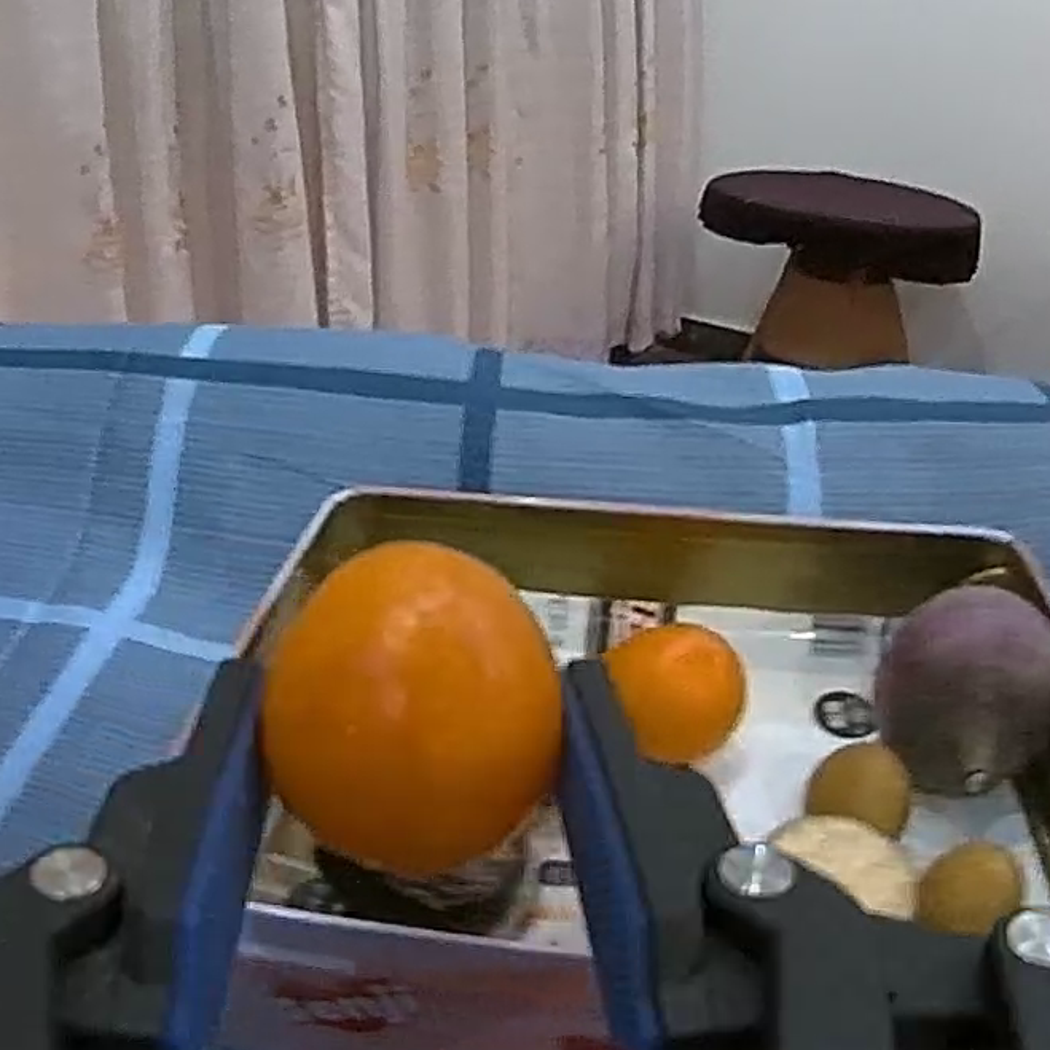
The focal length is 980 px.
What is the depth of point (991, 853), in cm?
16.4
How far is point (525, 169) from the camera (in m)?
1.99
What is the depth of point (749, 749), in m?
0.24
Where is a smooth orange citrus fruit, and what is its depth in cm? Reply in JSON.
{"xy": [411, 722], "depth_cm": 10.2}
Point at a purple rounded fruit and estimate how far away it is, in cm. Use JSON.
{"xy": [969, 679], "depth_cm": 19.2}
